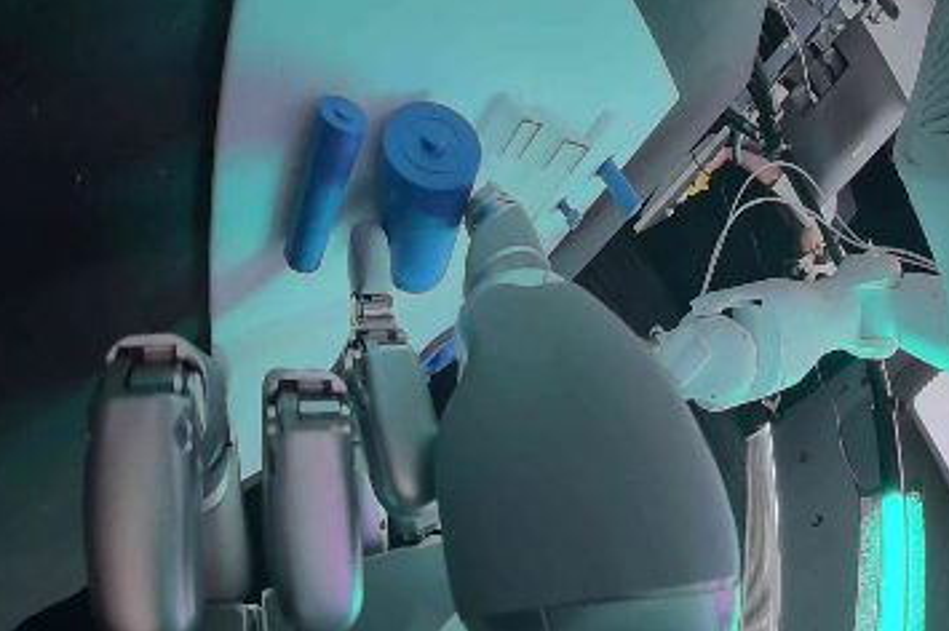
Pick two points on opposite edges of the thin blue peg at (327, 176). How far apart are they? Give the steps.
True size ~ 4.8 cm
Edges: (305, 270), (345, 101)
Apparent size = sqrt((345 - 305)**2 + (270 - 101)**2) = 174 px
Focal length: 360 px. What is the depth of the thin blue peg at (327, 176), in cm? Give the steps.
Depth = focal length * true size / apparent size = 360 * 4.8 / 174 = 9.9 cm
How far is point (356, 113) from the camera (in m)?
0.092
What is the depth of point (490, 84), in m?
0.129
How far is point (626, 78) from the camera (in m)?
0.193
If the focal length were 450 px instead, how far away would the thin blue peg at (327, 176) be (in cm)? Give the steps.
Depth = focal length * true size / apparent size = 450 * 4.8 / 174 = 12.4 cm
